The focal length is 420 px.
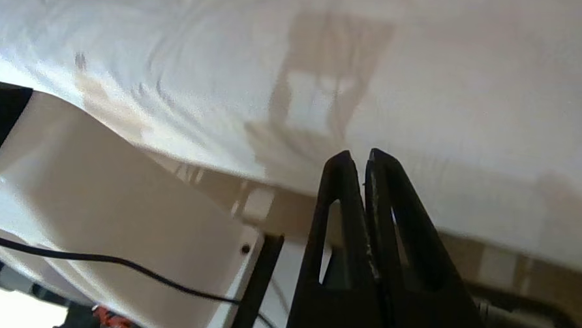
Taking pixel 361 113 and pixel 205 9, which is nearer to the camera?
pixel 361 113

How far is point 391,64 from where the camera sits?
52.7 centimetres

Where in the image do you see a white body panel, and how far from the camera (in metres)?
[110, 218], 0.294 metres

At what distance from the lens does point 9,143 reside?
25.0cm

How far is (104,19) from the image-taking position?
28.84 inches

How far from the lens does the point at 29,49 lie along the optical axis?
789mm

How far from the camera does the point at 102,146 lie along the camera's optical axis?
0.289 meters

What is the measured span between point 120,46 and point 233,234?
0.442m

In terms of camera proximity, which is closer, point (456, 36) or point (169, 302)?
point (169, 302)

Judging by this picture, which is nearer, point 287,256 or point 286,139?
point 287,256

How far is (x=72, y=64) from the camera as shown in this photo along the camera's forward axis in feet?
2.434

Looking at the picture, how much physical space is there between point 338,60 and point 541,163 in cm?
27.7

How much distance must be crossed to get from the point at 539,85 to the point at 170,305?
1.458 ft

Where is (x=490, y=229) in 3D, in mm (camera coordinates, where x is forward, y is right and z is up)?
(505, 253, -83)

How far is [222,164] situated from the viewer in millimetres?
742

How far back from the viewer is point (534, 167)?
43.9cm

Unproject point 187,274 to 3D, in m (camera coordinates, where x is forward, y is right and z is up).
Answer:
(0.360, -0.086, -0.093)

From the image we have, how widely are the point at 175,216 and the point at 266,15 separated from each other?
0.381 meters

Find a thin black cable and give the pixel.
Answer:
(77,258)
